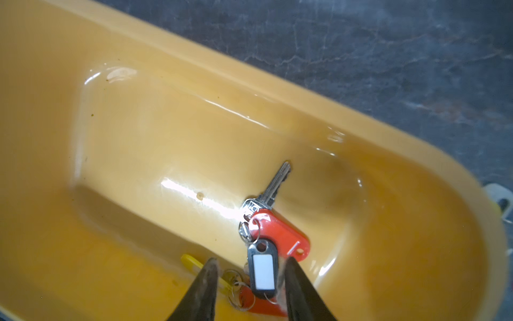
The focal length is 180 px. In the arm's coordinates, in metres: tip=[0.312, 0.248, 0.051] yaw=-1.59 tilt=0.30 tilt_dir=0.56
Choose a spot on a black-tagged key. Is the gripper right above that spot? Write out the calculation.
Black-tagged key: pixel (262, 252)
Going straight down, the gripper lands at: (261, 224)
Offset right in the image ~ 0.002 m
Offset up in the image ~ -0.019 m
Image right, in the arm's axes = (cos(yaw), sin(yaw)) = (cos(-1.59), sin(-1.59)) = (-0.019, -1.000)
Image up, in the arm's axes = (-sin(yaw), cos(yaw)) = (1.000, -0.019)
Move = offset right * image right + offset up * image up = 0.002 * (-0.019, -1.000) + (-0.019) * (1.000, -0.019) = (-0.019, -0.002) m
Goal = tip + move = (0.312, 0.248) + (-0.019, -0.002) = (0.293, 0.246) m
Length of the move = sqrt((-0.019)**2 + (-0.002)**2) = 0.019 m
Lined up (within 0.02 m)? 0.019 < 0.02, so yes
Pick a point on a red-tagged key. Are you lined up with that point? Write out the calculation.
Red-tagged key: pixel (292, 244)
Going straight down, the gripper lands at: (261, 224)
Offset right in the image ~ 0.023 m
Offset up in the image ~ -0.013 m
Image right, in the arm's axes = (cos(yaw), sin(yaw)) = (cos(-1.59), sin(-1.59)) = (-0.019, -1.000)
Image up, in the arm's axes = (-sin(yaw), cos(yaw)) = (1.000, -0.019)
Move = offset right * image right + offset up * image up = 0.023 * (-0.019, -1.000) + (-0.013) * (1.000, -0.019) = (-0.013, -0.023) m
Goal = tip + move = (0.312, 0.248) + (-0.013, -0.023) = (0.299, 0.225) m
Length of the move = sqrt((-0.013)**2 + (-0.023)**2) = 0.026 m
Lined up (within 0.02 m)? 0.026 >= 0.02, so no
